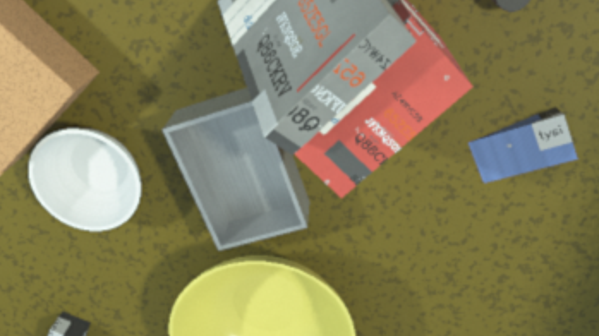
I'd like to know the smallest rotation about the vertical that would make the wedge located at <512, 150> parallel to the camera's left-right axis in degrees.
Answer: 27
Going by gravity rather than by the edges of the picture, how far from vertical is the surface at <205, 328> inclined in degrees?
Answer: 40
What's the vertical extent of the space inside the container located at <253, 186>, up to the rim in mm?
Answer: 45
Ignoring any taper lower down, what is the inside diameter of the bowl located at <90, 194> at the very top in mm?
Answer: 92
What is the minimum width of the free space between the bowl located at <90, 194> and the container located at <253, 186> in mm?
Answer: 41
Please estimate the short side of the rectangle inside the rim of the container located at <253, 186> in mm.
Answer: 78
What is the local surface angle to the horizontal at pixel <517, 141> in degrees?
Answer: 15
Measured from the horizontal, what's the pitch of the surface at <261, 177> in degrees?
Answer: 0
